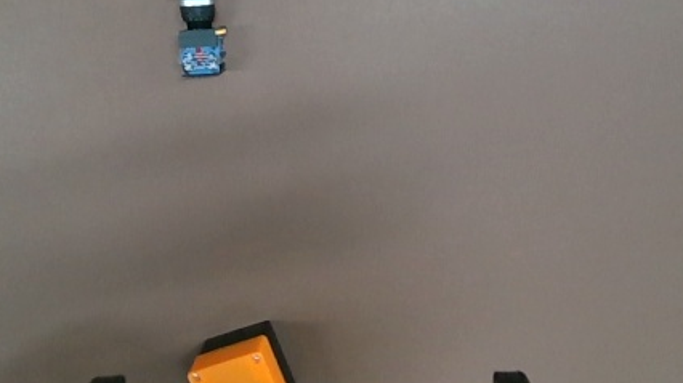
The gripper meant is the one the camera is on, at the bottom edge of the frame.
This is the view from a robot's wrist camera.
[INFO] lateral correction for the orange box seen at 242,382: 8.5 centimetres left
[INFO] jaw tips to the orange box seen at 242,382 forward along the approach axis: 38.2 centimetres
